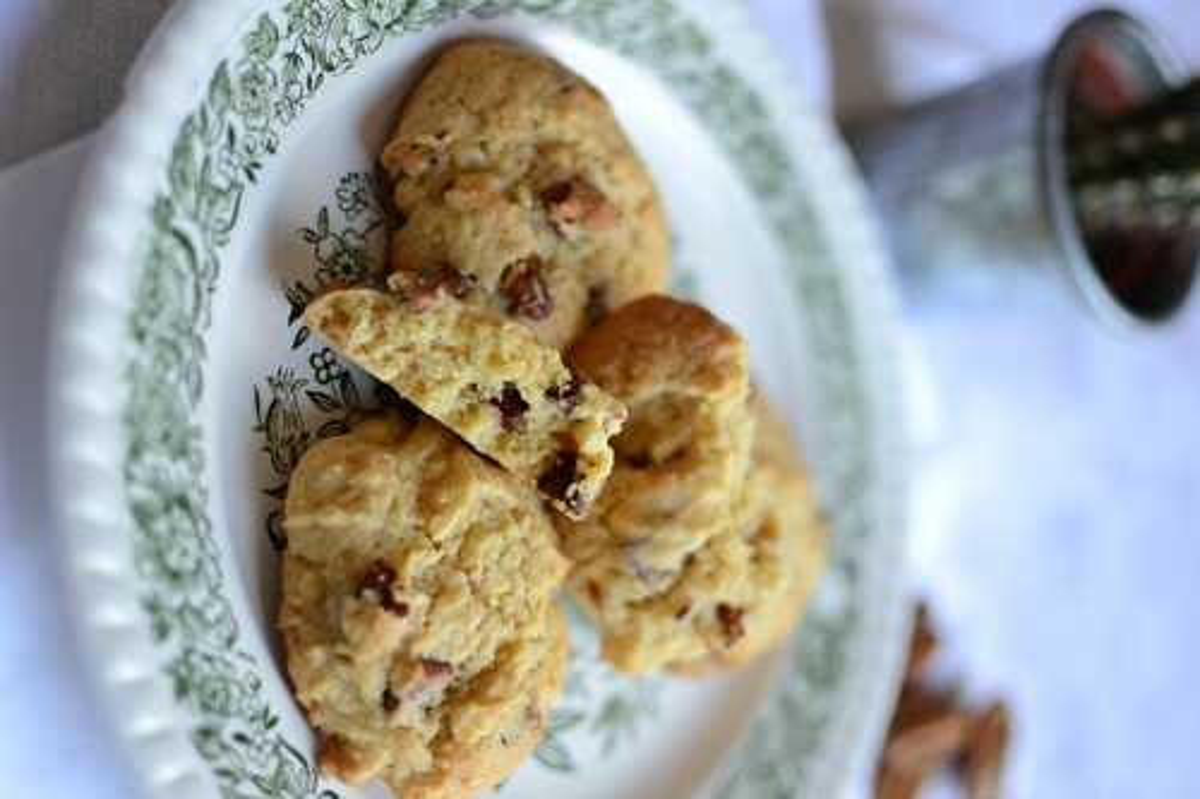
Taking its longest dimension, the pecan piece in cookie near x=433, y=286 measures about 0.012 m.
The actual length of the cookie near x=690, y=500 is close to 0.066 m.
